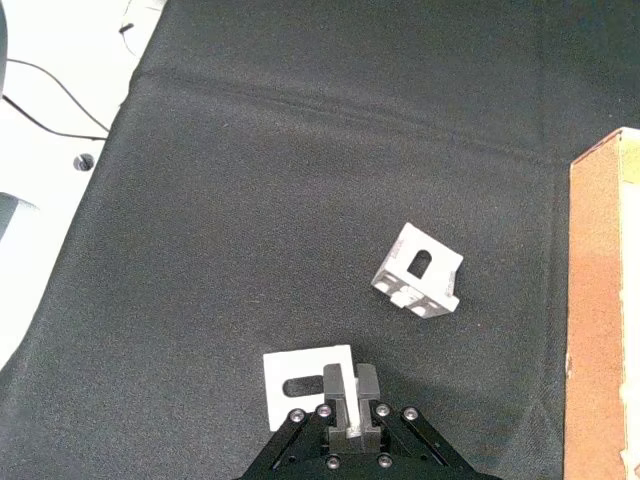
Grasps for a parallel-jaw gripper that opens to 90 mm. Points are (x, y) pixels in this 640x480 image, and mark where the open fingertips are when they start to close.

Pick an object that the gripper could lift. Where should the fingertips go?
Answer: [[387, 321], [417, 271]]

